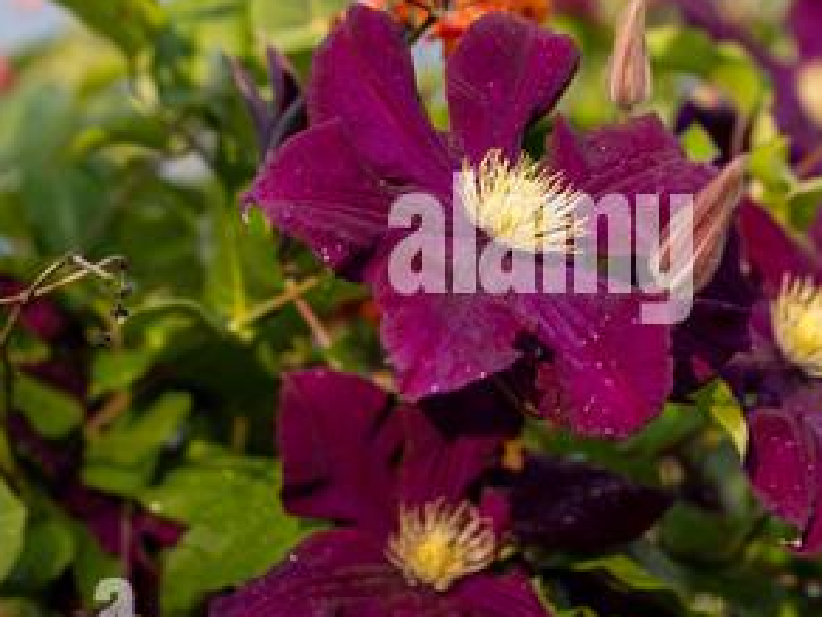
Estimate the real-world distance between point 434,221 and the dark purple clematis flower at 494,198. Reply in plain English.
Just about 20 millimetres.
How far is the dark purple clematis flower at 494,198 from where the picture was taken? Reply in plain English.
773 millimetres.
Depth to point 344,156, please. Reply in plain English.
Its depth is about 740 millimetres.
